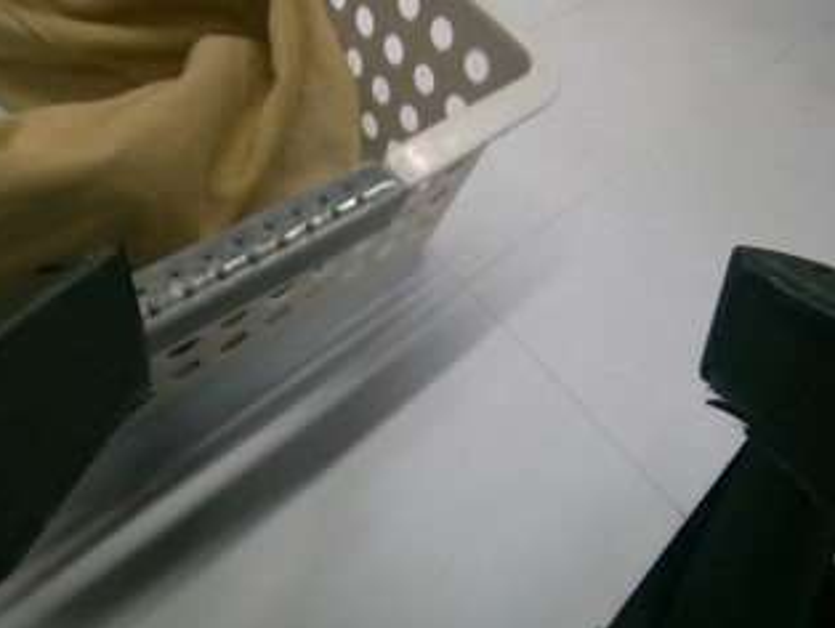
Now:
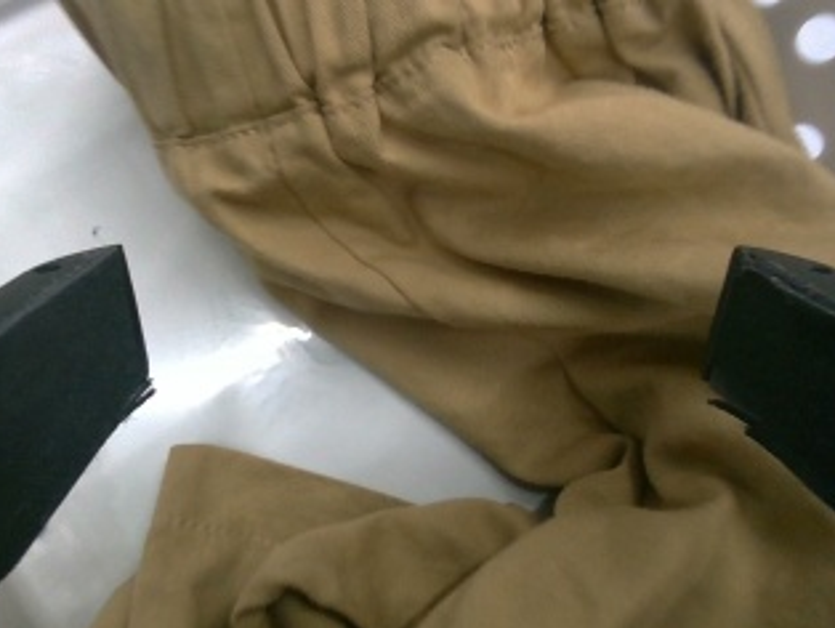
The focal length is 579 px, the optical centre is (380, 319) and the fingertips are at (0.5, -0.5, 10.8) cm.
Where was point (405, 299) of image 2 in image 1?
[30, 31]
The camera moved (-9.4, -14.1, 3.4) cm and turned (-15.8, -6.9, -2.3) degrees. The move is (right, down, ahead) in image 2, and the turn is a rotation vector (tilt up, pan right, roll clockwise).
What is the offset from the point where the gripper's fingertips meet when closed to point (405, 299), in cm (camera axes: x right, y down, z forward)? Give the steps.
Match in image 1: (30, 31)
Lens distortion: small
Without the rotation = (30, 31) rotated by (15.8, 6.9, 2.3) degrees = (77, -191)
Parallax in y = -191 - 299 = -490 px
Pixels from centre = -191 - 319 = -510 px
Depth = (focal length * move down - pixels from centre * move ahead) / parallax = (579 * (-14.1) - (-510) * 3.4) / (-490) = (-8163.9 - (-1734)) / (-490) = -6429.9 / (-490) = 13.1 cm
Right of the camera = (x - centre x) * depth / focal length = (405 - 380) * 13.1 / 579 = 0.6 cm
Down from the camera = (y - centre y) * depth / focal length = (299 - 319) * 13.1 / 579 = -0.5 cm
From the fingertips = (right, down, depth) - fingertips = (0.6, -0.5, 13.1) - (0.5, -0.5, 10.8) = (0.1, 0.0, 2.3) cm
Between the fingers? no
